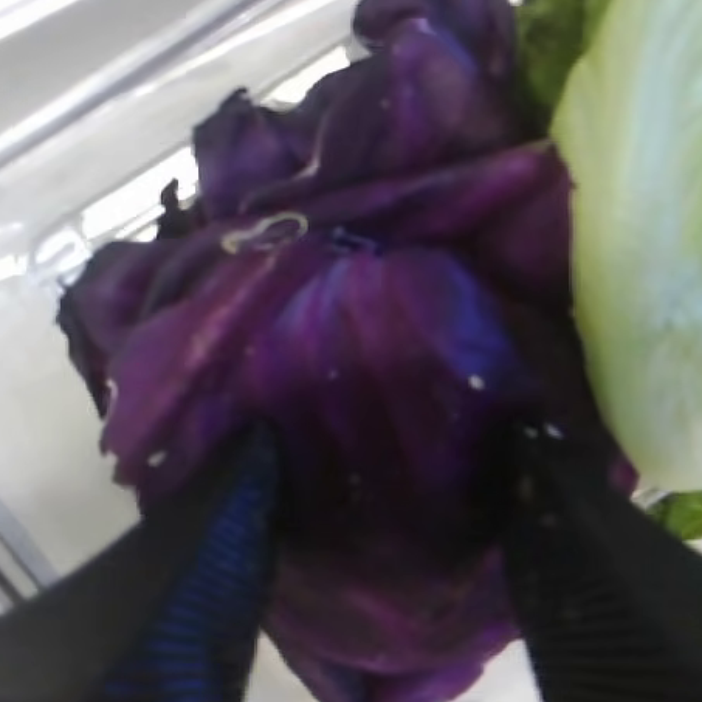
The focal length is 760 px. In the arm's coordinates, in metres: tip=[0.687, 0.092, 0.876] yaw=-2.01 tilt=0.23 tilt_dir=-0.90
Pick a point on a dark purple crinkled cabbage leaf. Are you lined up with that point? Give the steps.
Dark purple crinkled cabbage leaf: at (355, 372)
Going straight down, the gripper lands at: (392, 480)
Error right in the picture ≈ -0.007 m
Error up in the picture ≈ 0.022 m
Picture right, in the arm's axes = (cos(yaw), sin(yaw)) = (cos(-2.01), sin(-2.01)) = (-0.425, -0.905)
Picture up, in the arm's axes = (-sin(yaw), cos(yaw)) = (0.905, -0.425)
Move = error right * picture right + error up * picture up = -0.007 * (-0.425, -0.905) + 0.022 * (0.905, -0.425) = (0.023, -0.003) m
Target = tip + move = (0.687, 0.092) + (0.023, -0.003) = (0.710, 0.089) m
Length of the move = sqrt(0.023^2 + (-0.003)^2) = 0.023 m
Lined up (within 0.02 m)? 0.023 >= 0.02, so no
